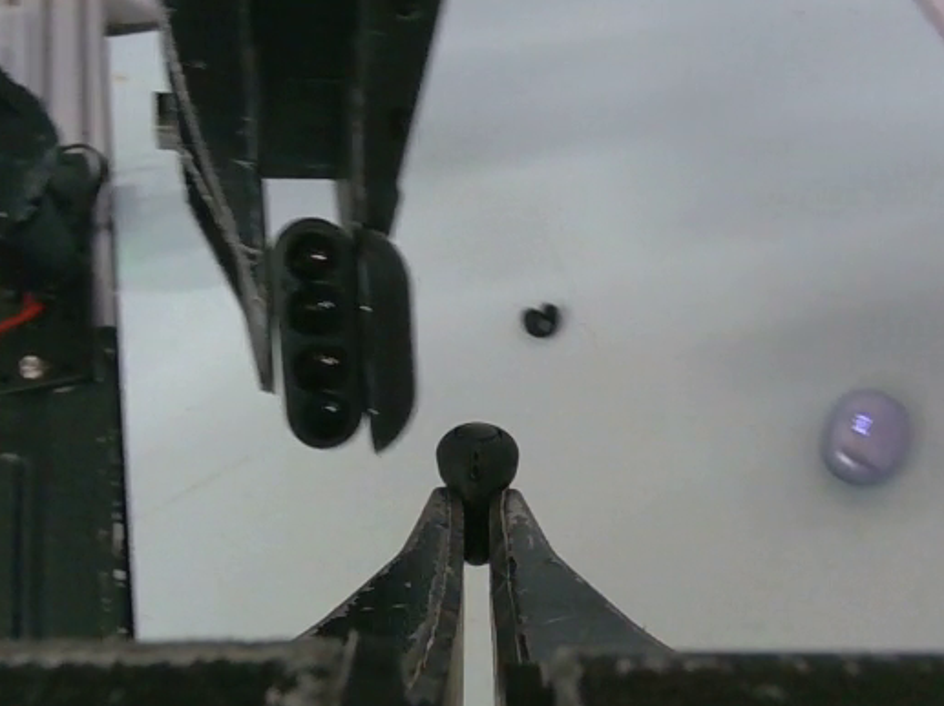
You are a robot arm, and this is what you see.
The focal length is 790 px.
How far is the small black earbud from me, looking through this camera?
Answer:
14.4cm, roughly.
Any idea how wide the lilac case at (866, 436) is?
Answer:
Best guess: 5.1cm.
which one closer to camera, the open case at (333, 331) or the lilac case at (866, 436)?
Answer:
The open case, I think.
